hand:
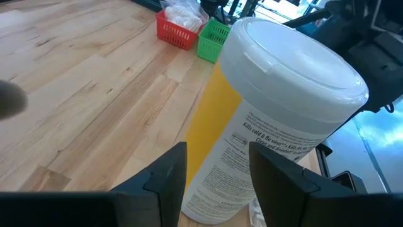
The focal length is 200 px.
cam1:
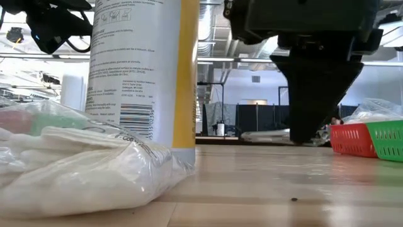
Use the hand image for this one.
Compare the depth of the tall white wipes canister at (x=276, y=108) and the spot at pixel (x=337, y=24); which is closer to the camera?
tall white wipes canister at (x=276, y=108)

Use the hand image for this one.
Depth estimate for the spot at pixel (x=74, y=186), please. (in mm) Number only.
232

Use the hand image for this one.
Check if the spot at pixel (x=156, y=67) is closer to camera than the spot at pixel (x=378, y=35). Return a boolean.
False

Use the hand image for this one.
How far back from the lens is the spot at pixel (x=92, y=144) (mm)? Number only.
274

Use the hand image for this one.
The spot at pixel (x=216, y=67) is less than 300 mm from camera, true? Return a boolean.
True

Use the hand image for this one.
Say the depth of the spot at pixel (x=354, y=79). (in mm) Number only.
141

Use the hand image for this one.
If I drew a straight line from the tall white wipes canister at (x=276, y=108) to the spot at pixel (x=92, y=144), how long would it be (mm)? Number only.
250

